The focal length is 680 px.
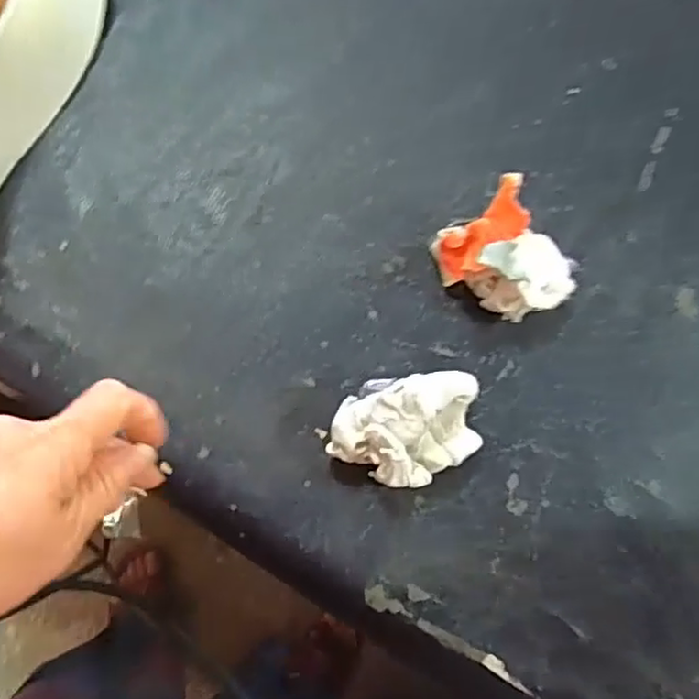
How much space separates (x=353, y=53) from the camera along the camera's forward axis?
364mm

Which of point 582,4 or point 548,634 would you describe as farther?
point 582,4

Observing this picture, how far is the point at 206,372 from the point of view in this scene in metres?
0.329

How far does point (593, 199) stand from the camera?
357mm

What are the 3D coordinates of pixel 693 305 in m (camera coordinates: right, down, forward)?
(0.171, -0.021, 0.351)

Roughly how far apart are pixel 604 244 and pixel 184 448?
233mm

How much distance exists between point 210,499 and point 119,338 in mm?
91

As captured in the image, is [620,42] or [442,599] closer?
[442,599]

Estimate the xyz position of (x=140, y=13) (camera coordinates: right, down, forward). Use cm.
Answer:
(-10.9, -17.3, 35.8)

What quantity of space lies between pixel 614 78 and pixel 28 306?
0.319 metres

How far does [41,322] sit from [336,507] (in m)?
0.168

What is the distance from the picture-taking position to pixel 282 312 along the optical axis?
340 millimetres

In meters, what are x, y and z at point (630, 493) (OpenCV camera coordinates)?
(0.137, 0.072, 0.336)

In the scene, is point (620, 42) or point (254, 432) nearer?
point (254, 432)

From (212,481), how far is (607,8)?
322 mm

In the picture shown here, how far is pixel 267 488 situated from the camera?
321 millimetres

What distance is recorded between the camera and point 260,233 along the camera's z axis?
0.345 metres

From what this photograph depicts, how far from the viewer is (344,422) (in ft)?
1.007

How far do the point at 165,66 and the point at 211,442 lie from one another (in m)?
0.195

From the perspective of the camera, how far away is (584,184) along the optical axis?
35.8 cm

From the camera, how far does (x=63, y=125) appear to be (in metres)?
0.344
